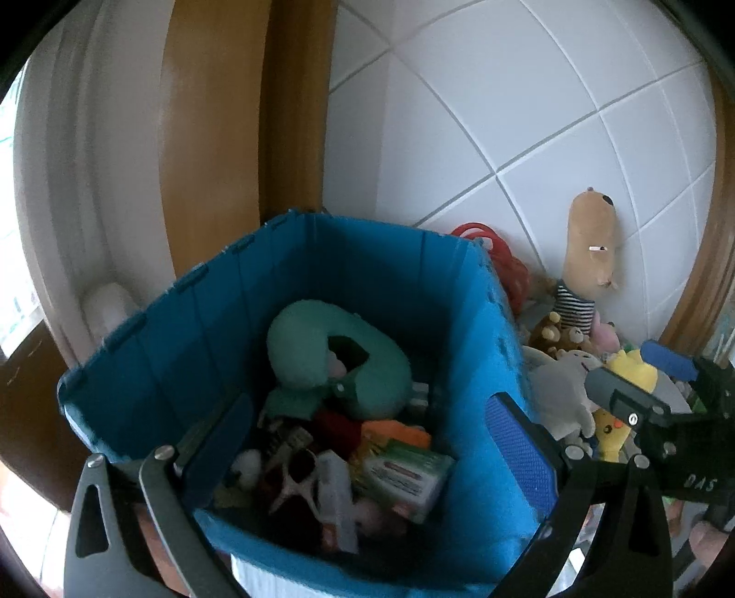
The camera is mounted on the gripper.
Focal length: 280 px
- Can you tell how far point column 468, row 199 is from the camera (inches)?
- 25.6 in
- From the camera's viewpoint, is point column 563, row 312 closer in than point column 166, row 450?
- no
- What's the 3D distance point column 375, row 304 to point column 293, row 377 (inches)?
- 11.5 in
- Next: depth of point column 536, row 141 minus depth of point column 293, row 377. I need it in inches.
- 4.0 in
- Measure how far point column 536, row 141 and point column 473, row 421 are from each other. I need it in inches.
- 27.2 in
